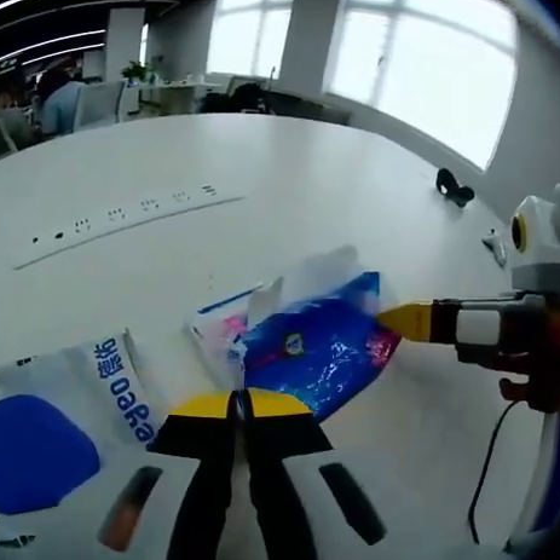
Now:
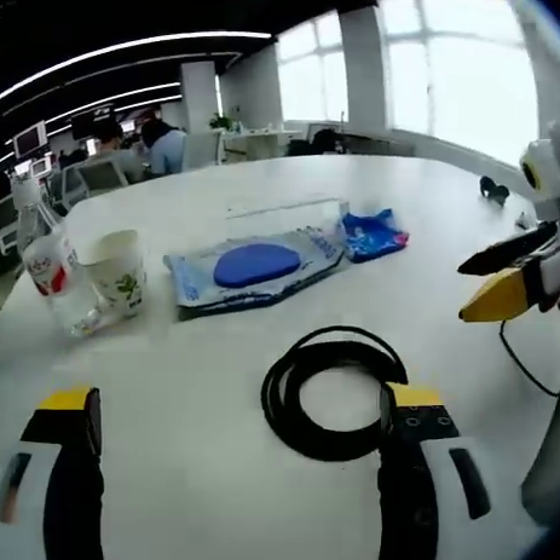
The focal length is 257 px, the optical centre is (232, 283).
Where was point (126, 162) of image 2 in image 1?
[15, 123]
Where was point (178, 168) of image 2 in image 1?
[70, 126]
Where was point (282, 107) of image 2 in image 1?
[208, 59]
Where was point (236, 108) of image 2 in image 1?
[158, 58]
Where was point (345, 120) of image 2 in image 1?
[275, 77]
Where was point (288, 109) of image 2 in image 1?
[214, 61]
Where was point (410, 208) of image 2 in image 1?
[361, 225]
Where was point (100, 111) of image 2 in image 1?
[7, 63]
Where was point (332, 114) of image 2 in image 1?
[261, 69]
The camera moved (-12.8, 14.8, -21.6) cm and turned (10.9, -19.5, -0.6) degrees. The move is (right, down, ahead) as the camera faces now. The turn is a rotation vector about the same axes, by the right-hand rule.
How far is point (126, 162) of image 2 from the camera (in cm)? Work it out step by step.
Match in image 1: (15, 123)
Lens distortion: too large to triangulate
Depth by eye ≈ 175.9 cm
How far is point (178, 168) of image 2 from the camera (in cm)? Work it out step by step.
Match in image 1: (70, 126)
Lens distortion: too large to triangulate
Depth by eye ≈ 184.9 cm
